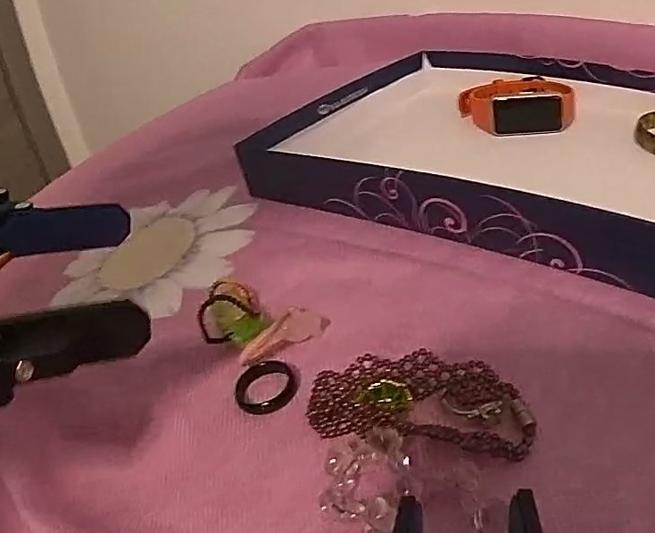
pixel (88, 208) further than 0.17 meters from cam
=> yes
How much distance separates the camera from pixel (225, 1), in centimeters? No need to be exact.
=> 69
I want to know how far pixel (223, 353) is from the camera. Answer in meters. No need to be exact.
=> 0.21
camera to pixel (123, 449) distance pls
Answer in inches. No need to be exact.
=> 7
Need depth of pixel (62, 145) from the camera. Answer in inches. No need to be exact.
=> 51
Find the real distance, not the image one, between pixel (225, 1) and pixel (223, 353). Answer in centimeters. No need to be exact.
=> 63
